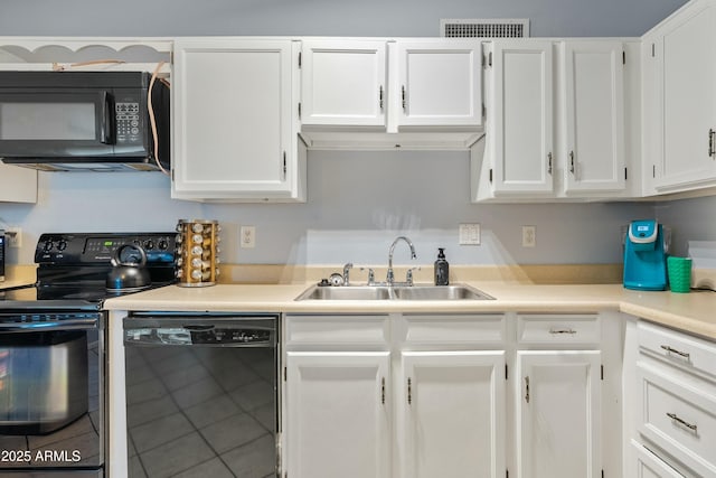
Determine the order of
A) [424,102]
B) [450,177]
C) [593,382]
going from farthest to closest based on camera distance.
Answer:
[450,177] → [424,102] → [593,382]

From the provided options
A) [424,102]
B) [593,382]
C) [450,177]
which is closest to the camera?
[593,382]

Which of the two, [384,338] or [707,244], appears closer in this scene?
[384,338]

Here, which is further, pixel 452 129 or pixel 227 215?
pixel 227 215

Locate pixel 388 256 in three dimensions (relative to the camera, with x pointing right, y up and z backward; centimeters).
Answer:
(17, -10, -195)

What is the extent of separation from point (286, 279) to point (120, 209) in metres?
1.03

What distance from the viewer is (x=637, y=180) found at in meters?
1.66

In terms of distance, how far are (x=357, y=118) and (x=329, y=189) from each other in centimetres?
48

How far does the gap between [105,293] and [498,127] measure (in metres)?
1.92

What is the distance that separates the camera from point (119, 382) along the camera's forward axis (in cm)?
140

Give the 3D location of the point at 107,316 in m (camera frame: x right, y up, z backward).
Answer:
(-0.99, -0.31, -1.40)

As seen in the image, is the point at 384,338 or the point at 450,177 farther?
the point at 450,177

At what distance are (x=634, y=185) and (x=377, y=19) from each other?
1581mm

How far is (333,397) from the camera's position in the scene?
1366mm

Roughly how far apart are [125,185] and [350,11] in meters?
1.61

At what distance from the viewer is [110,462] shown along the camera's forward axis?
4.60 feet

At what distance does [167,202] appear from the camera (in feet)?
6.57

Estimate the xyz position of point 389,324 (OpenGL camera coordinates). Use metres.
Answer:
(0.12, -0.33, -1.38)

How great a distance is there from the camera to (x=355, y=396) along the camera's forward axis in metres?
1.37

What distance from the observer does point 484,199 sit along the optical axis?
1785 millimetres

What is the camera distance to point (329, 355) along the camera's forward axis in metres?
1.37

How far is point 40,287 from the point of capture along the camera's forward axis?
5.85 ft

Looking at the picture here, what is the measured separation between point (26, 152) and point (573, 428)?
2606 millimetres
